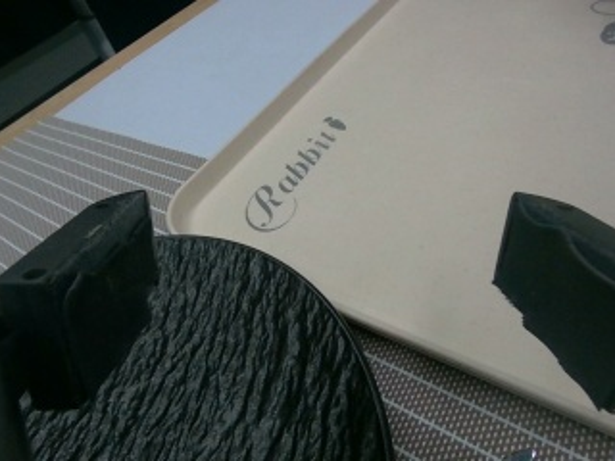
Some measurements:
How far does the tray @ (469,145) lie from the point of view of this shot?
about 9.1 inches
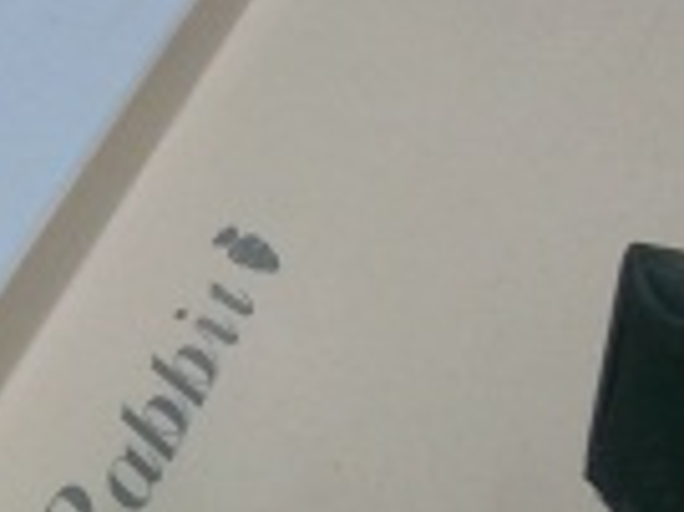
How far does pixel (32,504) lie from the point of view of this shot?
about 8.5 inches
